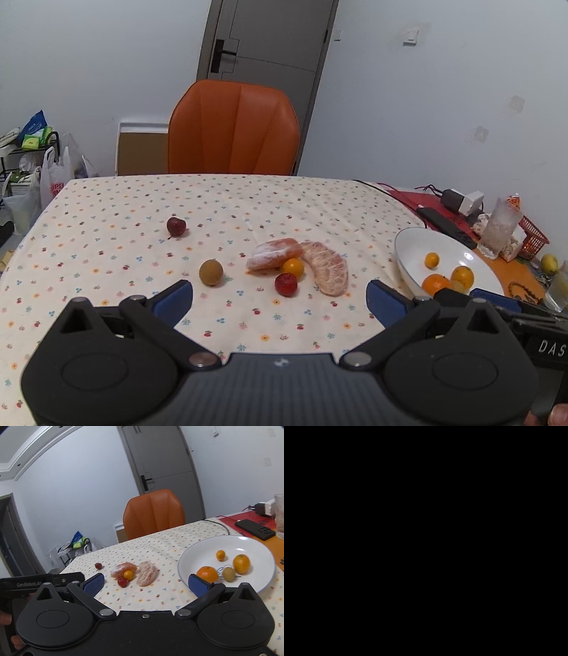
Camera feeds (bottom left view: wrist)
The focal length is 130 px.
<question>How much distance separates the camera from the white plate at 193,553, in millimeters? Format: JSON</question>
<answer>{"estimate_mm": 298}</answer>
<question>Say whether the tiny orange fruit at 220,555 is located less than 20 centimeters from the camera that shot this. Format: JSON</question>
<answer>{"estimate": false}</answer>
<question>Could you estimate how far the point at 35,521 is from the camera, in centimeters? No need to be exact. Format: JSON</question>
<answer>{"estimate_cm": 193}</answer>
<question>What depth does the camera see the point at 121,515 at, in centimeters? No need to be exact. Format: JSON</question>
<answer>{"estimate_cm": 194}</answer>
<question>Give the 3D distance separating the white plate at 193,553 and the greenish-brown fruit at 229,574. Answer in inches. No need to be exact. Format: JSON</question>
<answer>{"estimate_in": 4}</answer>
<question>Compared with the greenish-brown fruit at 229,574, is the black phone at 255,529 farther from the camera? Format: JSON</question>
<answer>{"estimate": true}</answer>
